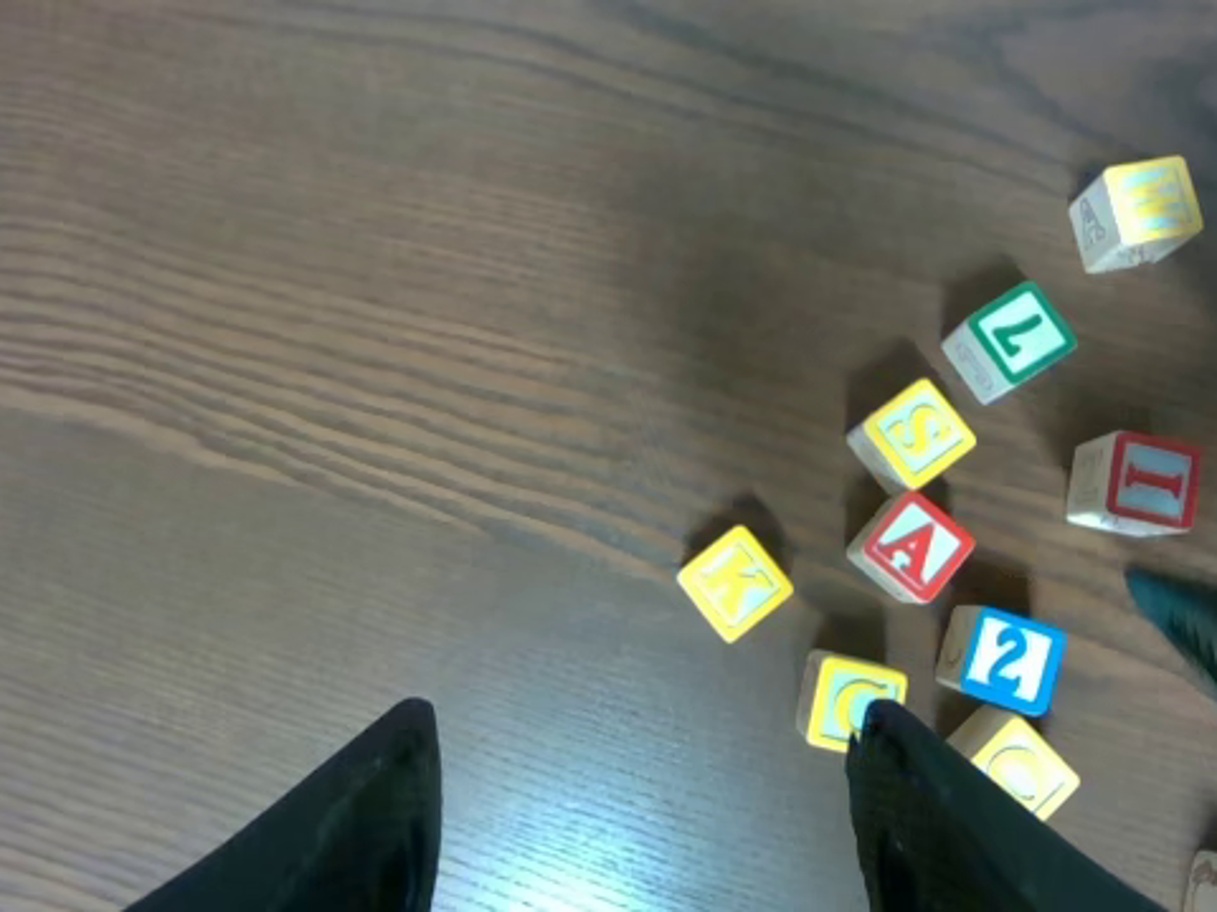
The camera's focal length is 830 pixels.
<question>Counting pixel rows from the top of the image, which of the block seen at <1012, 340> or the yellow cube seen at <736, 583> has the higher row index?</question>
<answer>the yellow cube</answer>
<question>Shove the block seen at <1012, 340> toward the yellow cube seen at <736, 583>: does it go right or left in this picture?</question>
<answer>left</answer>
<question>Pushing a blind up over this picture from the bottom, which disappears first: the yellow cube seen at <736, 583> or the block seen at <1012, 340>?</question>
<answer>the yellow cube</answer>
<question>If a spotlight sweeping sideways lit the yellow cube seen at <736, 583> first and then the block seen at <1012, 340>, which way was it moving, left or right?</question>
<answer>right</answer>
